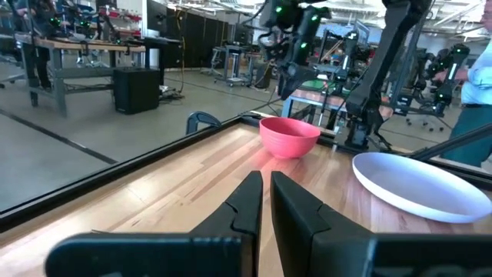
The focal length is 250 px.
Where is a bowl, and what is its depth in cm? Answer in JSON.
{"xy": [294, 141], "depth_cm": 56.5}
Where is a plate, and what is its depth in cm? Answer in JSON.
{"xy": [420, 188], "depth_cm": 54.2}
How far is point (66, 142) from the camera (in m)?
2.168
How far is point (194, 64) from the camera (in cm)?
484.2
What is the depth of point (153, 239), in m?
0.035
